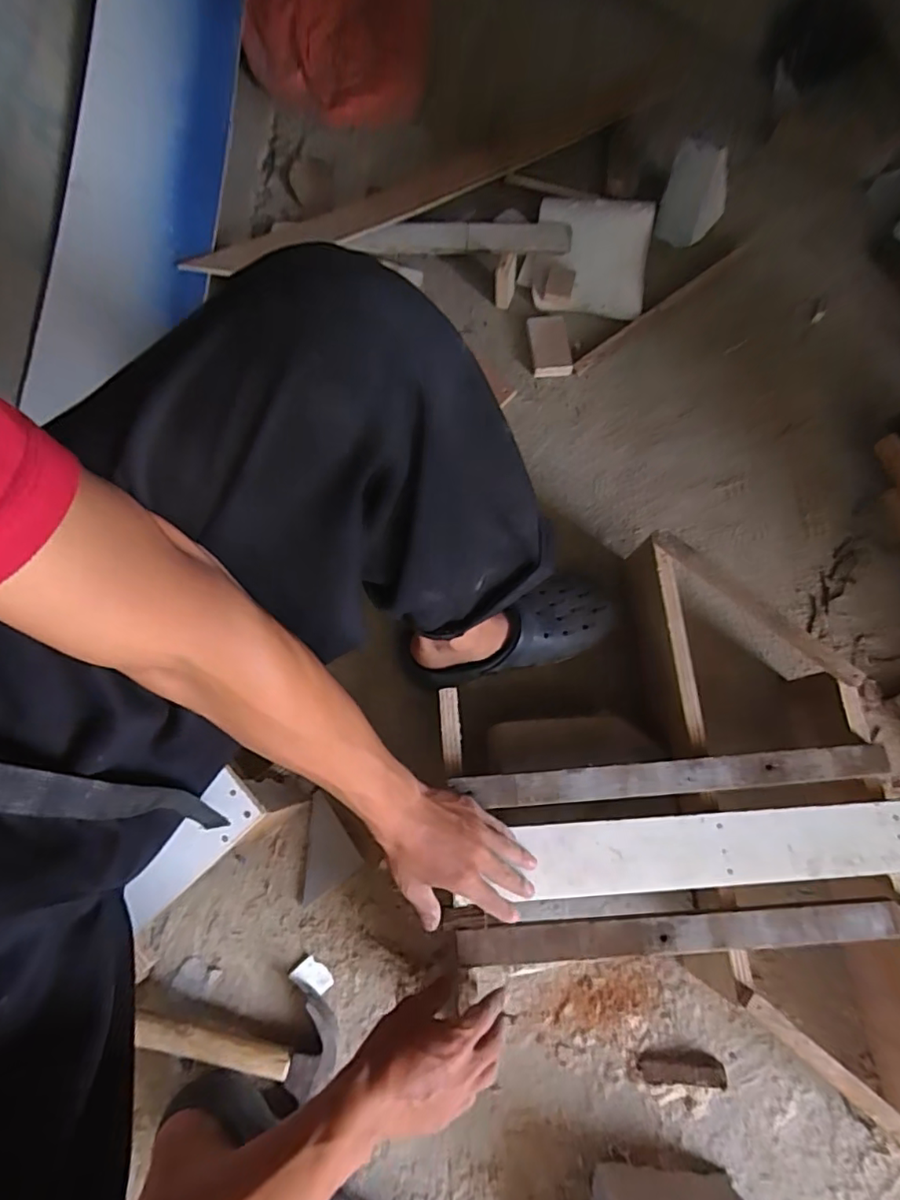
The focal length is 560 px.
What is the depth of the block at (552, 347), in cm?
85.5
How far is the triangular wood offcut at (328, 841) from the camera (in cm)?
65.8
